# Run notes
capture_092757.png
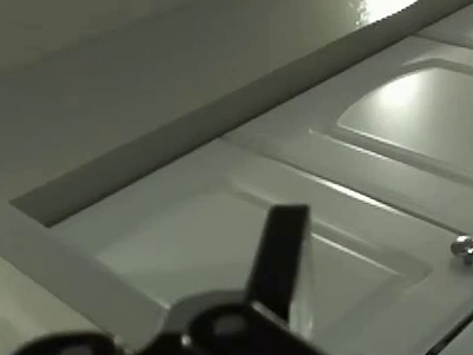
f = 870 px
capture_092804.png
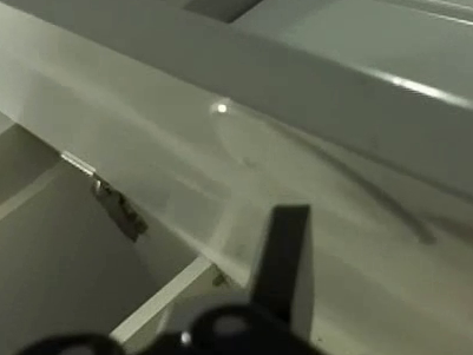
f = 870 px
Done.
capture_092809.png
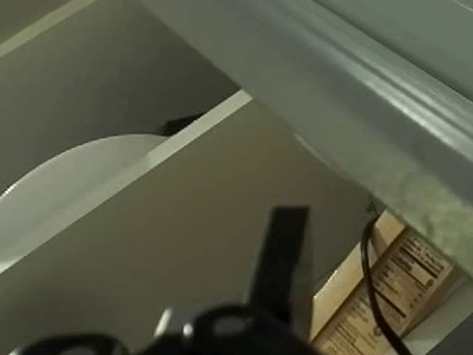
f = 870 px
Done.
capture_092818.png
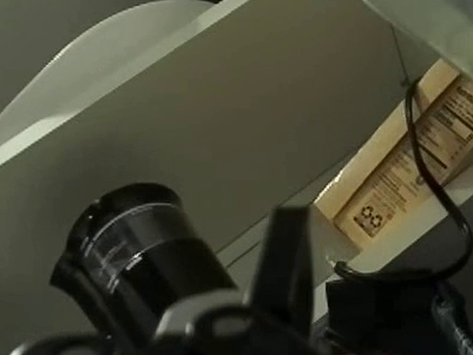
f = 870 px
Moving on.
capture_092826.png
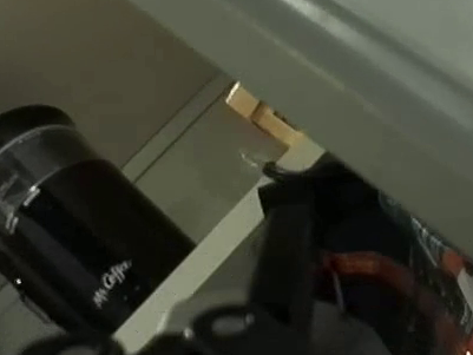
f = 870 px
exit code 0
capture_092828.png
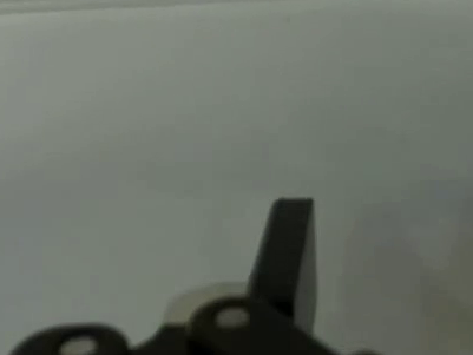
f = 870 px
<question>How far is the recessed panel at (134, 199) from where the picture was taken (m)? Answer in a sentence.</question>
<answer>The recessed panel at (134, 199) sits 0.2 m from the camera.</answer>
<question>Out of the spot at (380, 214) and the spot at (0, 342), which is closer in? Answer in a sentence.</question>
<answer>Of the spot at (380, 214) and the spot at (0, 342), the one in front from the camera's view is the spot at (380, 214).</answer>
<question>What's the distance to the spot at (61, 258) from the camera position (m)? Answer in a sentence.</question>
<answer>The z-distance from the camera to the spot at (61, 258) is 0.2 m.</answer>
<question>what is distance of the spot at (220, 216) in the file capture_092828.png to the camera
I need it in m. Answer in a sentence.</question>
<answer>The camera is separated from the spot at (220, 216) in the file capture_092828.png by 0.2 m.</answer>
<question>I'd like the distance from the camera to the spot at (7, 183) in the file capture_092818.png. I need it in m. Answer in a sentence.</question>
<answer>The range from the camera to the spot at (7, 183) in the file capture_092818.png is 0.7 m.</answer>
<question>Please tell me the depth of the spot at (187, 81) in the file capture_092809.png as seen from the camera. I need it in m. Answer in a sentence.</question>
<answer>The distance between the lens and the spot at (187, 81) in the file capture_092809.png is 1.0 m.</answer>
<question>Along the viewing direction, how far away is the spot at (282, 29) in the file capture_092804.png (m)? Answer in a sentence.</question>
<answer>By my estimate, the spot at (282, 29) in the file capture_092804.png is 0.9 m from the camera.</answer>
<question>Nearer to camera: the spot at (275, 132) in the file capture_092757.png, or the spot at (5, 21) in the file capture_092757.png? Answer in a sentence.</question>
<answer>In the depth comparison of the spot at (275, 132) in the file capture_092757.png and the spot at (5, 21) in the file capture_092757.png, the closer one is the spot at (275, 132) in the file capture_092757.png.</answer>
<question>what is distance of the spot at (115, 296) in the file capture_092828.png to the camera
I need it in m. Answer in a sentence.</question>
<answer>The estimated depth of the spot at (115, 296) in the file capture_092828.png from the camera is 0.2 m.</answer>
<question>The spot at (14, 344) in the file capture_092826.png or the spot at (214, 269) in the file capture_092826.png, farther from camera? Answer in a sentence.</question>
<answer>From the camera's viewpoint, the farther of the spot at (14, 344) in the file capture_092826.png and the spot at (214, 269) in the file capture_092826.png is the spot at (14, 344) in the file capture_092826.png.</answer>
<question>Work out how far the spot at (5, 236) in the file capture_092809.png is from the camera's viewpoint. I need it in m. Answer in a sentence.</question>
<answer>From where the picture was taken, the spot at (5, 236) in the file capture_092809.png is about 0.7 m away.</answer>
